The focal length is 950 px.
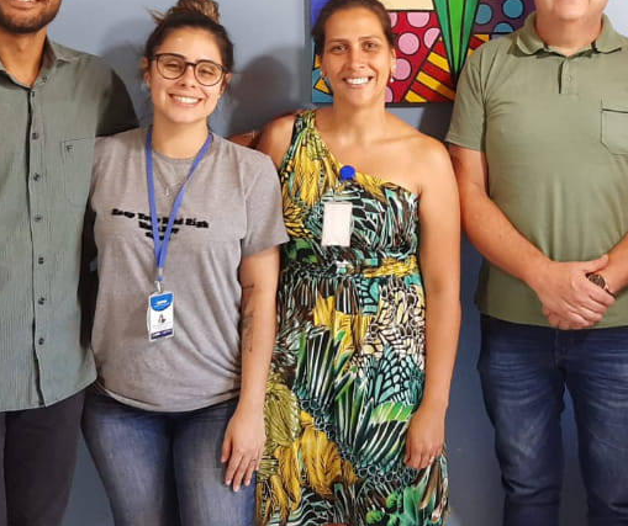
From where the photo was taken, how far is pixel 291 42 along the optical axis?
2514 mm

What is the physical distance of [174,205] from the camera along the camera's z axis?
2.02 m

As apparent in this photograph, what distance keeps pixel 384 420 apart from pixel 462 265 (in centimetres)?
62

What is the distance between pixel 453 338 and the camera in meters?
2.14

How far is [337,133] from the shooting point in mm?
2162

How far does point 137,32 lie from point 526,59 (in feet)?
3.31

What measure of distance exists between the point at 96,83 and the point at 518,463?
4.44 feet

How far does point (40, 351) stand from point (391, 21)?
118cm

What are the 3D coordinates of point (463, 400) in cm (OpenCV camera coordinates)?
(41, 38, 260)

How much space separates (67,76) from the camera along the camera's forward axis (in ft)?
7.07

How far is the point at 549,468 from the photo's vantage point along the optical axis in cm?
235

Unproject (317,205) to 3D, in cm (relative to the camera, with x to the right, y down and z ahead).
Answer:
(1, -13, 210)

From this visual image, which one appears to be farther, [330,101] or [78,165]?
[330,101]

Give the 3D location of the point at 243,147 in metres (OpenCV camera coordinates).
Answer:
(-0.15, -0.26, 2.12)

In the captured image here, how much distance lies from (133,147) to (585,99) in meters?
1.04

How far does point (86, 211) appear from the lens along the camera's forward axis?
2131 mm

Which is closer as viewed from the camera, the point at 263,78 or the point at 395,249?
the point at 395,249

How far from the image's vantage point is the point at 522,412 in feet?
7.58

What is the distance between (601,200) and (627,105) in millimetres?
233

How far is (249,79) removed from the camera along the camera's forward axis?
8.30ft

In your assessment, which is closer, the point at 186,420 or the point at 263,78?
the point at 186,420
